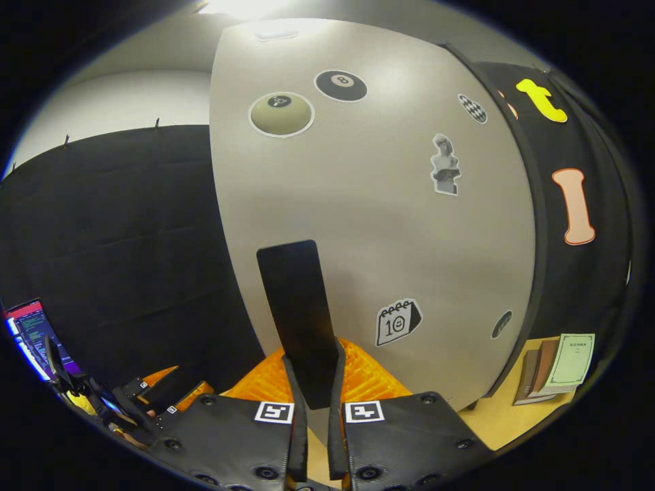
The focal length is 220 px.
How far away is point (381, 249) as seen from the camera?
0.528ft

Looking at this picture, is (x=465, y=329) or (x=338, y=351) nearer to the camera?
(x=338, y=351)

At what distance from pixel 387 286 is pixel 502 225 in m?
0.160

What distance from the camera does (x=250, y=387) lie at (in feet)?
0.255

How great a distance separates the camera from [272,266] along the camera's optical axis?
10.5 centimetres

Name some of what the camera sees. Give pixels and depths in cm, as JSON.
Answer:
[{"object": "dark flat door handle", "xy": [297, 307], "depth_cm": 10.8}]

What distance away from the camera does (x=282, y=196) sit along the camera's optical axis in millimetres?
142

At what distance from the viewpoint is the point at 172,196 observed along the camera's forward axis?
37.3 centimetres

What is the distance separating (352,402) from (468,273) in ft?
0.556

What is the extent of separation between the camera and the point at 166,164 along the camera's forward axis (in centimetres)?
36.0

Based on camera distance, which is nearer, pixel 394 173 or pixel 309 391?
pixel 309 391

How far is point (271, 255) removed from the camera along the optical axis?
105 millimetres

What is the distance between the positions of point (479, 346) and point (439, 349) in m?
0.069

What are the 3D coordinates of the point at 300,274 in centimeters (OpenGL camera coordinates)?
(-1.3, -1.7, -10.8)

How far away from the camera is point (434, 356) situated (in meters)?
0.173

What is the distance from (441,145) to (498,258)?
145 millimetres

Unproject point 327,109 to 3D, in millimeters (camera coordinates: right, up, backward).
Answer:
(1, 126, -146)
